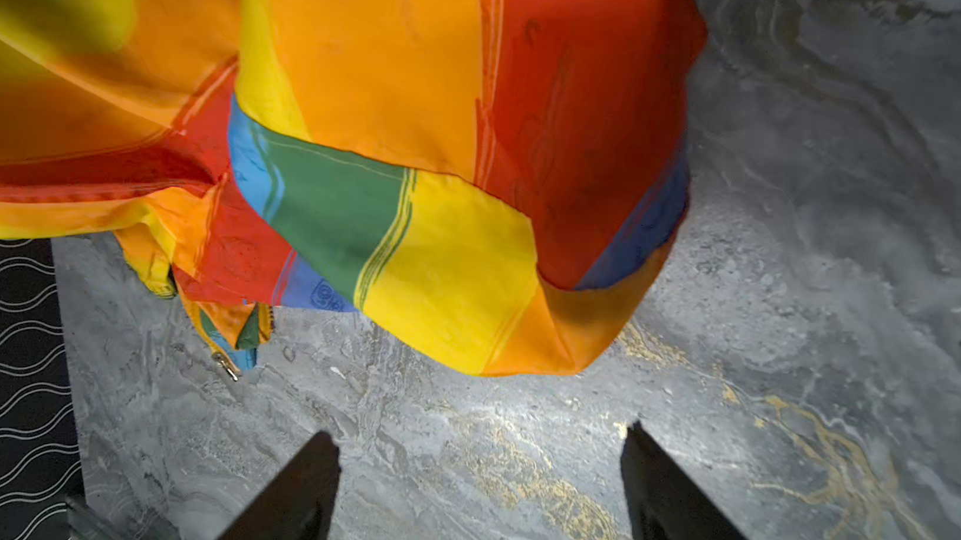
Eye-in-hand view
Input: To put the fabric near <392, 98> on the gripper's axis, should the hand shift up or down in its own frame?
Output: up
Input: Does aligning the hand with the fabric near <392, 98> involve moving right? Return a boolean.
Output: false
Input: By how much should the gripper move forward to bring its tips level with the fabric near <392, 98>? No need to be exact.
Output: 6 cm
